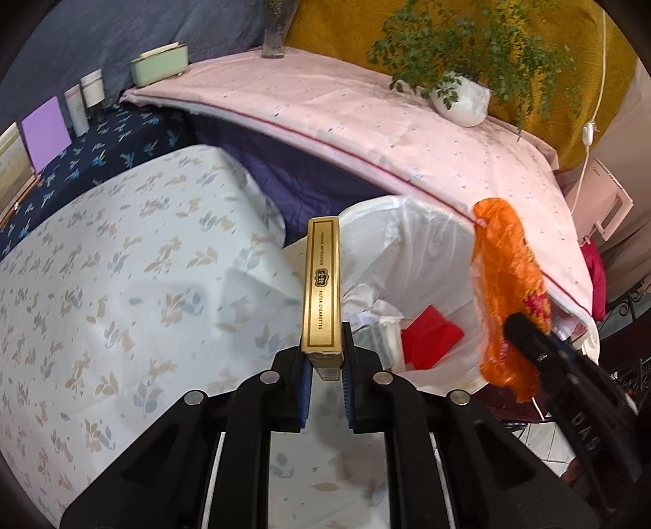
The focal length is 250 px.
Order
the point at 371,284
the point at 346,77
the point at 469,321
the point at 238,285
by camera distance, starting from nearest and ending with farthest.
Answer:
the point at 238,285 < the point at 469,321 < the point at 371,284 < the point at 346,77

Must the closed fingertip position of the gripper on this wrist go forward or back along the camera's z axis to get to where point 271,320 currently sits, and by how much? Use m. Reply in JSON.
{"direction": "forward", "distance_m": 0.075}

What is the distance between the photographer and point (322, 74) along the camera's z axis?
1.966ft

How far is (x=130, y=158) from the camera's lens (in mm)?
468

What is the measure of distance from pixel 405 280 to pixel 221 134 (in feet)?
2.069

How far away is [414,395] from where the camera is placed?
6.8cm

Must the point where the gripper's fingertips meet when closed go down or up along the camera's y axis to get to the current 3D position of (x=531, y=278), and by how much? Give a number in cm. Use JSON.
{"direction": "up", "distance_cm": 2.6}

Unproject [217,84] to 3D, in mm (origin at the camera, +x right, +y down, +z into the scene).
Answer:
(-280, -459, 475)

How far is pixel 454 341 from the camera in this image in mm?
304

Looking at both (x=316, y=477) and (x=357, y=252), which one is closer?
(x=316, y=477)

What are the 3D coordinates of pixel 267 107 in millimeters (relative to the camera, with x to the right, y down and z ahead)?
(-102, -271, 364)

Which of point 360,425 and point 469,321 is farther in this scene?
point 469,321

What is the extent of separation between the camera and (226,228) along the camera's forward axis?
0.256 meters

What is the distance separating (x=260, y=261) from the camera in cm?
23.9

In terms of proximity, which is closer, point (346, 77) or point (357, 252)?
point (357, 252)

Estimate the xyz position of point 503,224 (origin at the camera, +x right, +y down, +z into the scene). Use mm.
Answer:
(121, -27, 140)

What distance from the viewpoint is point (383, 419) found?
0.066m

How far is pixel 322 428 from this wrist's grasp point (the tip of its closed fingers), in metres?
0.096

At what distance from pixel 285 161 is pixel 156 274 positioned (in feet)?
1.544

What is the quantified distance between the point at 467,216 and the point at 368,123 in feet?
0.787

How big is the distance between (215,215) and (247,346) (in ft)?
0.522

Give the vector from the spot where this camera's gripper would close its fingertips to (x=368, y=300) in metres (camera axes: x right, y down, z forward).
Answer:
(0.072, 0.027, 0.296)

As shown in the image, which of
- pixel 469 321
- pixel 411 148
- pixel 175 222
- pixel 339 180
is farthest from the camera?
pixel 339 180

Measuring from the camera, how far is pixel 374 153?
0.324 meters

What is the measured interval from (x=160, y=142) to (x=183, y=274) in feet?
1.925

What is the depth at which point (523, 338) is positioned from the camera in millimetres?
110

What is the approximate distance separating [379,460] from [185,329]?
0.639 ft
